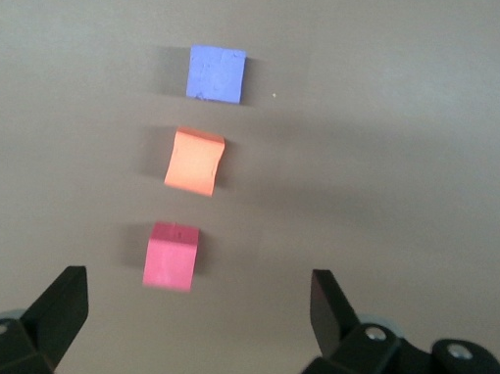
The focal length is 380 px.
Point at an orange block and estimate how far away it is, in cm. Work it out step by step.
Position in the image: (197, 150)
Opposite edges: (187, 190), (202, 131)
Apparent size = sqrt((202 - 187)^2 + (190 - 131)^2) = 61 px
True size: about 7.4 cm
Depth = focal length * true size / apparent size = 380 * 7.4 / 61 = 46.1 cm
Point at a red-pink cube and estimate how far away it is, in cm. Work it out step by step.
Position in the image: (172, 251)
Opposite edges: (166, 288), (176, 223)
Apparent size = sqrt((176 - 166)^2 + (288 - 223)^2) = 66 px
True size: about 8.3 cm
Depth = focal length * true size / apparent size = 380 * 8.3 / 66 = 47.8 cm
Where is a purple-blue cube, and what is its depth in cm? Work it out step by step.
Position in the image: (217, 69)
Opposite edges: (189, 70), (243, 77)
Apparent size = sqrt((243 - 189)^2 + (77 - 70)^2) = 54 px
True size: about 6.1 cm
Depth = focal length * true size / apparent size = 380 * 6.1 / 54 = 42.9 cm
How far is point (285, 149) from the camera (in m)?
0.506
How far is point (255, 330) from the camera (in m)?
0.550
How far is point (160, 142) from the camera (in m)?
0.497
